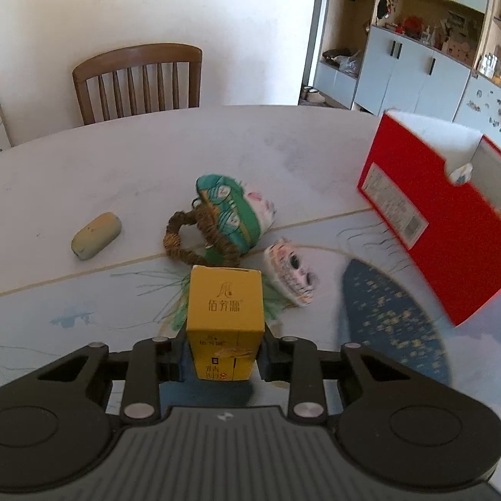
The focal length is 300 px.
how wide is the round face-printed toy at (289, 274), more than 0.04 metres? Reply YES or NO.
NO
